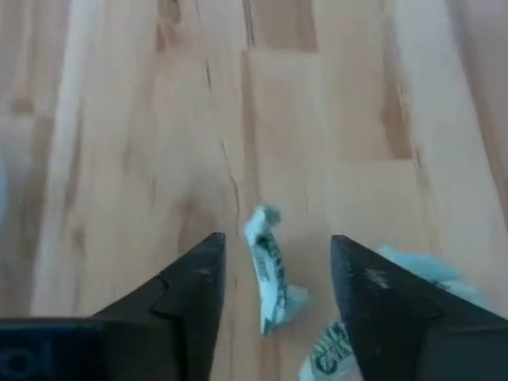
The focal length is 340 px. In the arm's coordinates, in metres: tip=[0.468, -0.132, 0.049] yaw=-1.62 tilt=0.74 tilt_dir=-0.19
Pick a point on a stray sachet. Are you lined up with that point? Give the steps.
Stray sachet: pixel (284, 296)
Going straight down, the gripper lands at: (270, 267)
Gap right in the image: about 0.007 m
Gap up in the image: about -0.011 m
Image right, in the arm's axes = (cos(yaw), sin(yaw)) = (cos(-1.62), sin(-1.62)) = (-0.049, -0.999)
Image up, in the arm's axes = (-sin(yaw), cos(yaw)) = (0.999, -0.049)
Move = gap right * image right + gap up * image up = 0.007 * (-0.049, -0.999) + (-0.011) * (0.999, -0.049) = (-0.011, -0.006) m
Goal = tip + move = (0.468, -0.132) + (-0.011, -0.006) = (0.457, -0.138) m
Length of the move = sqrt((-0.011)^2 + (-0.006)^2) = 0.013 m
Lined up (within 0.02 m)? 0.013 < 0.02, so yes
